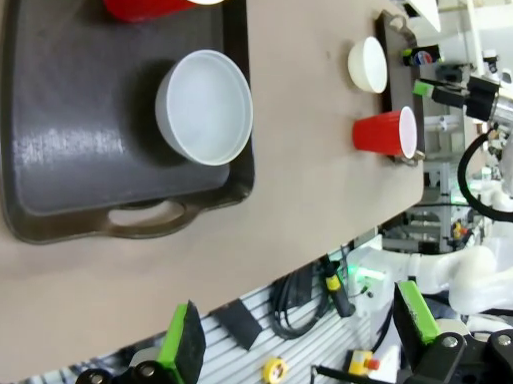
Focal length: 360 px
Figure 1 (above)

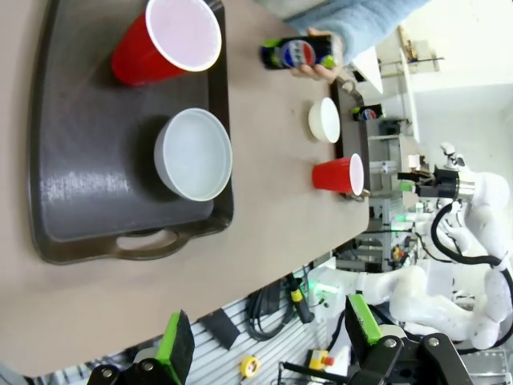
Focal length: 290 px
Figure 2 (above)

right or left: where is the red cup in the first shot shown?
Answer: Right.
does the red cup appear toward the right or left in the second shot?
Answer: Right.
